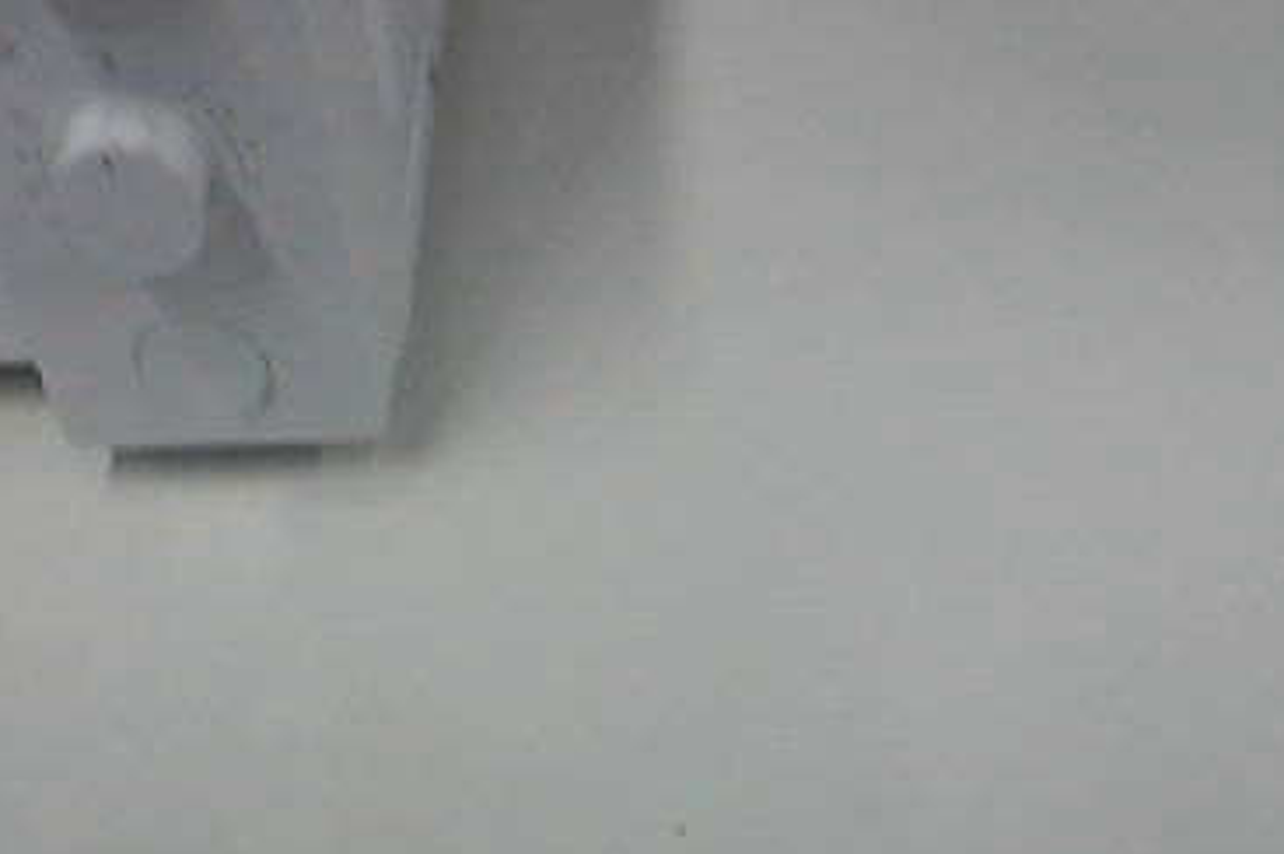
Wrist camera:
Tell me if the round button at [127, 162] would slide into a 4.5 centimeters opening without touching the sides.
yes
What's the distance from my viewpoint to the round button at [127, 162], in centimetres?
39.4 centimeters
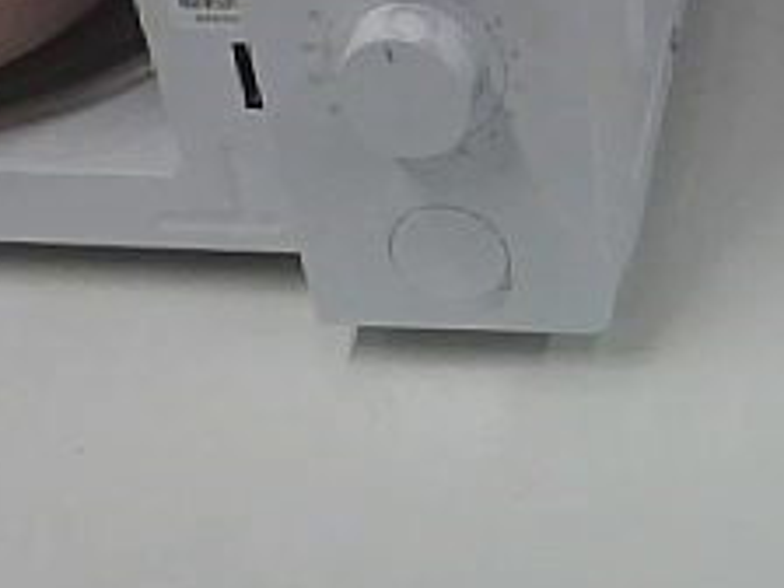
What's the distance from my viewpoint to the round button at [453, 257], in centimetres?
50.9 centimeters
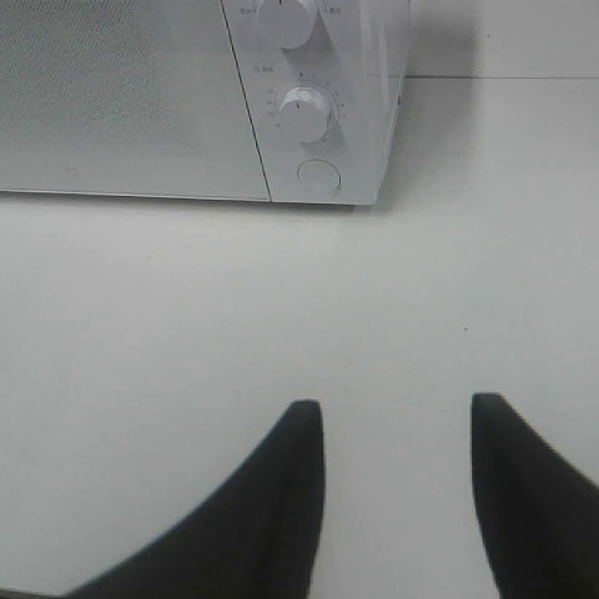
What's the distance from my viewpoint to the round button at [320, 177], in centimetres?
50.9 centimeters
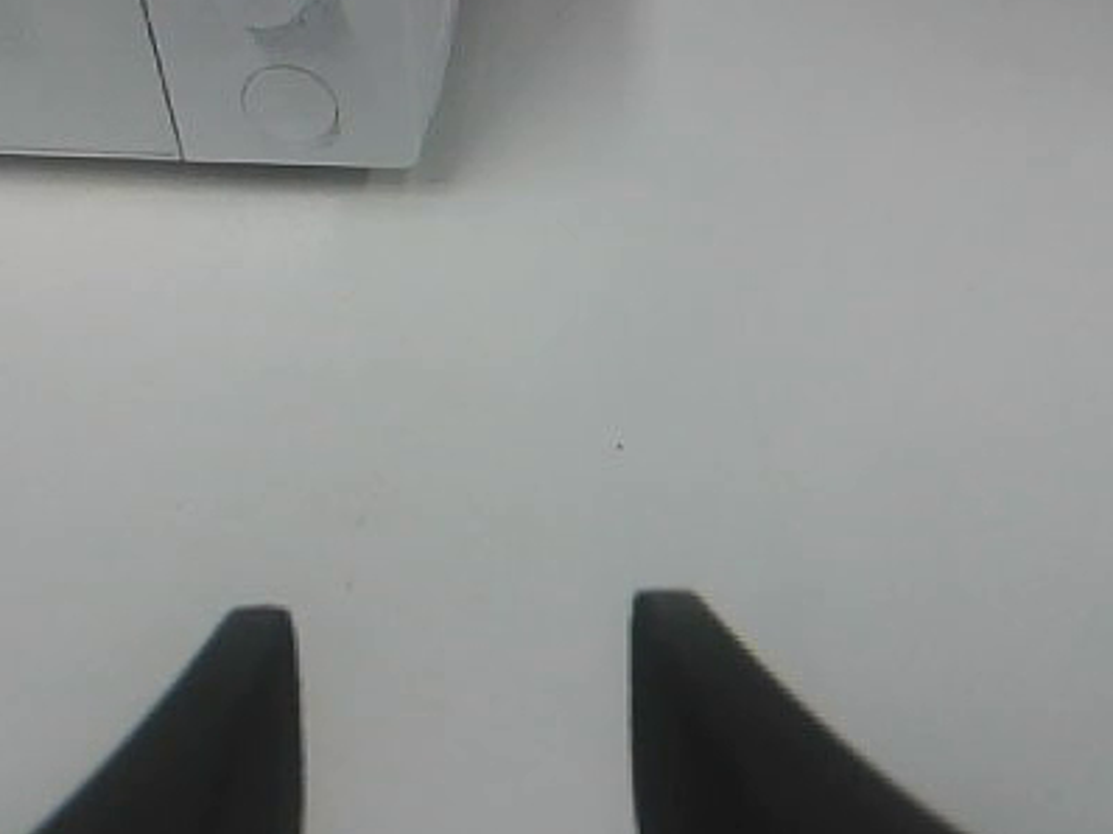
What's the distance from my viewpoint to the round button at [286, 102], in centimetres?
50.8 centimeters
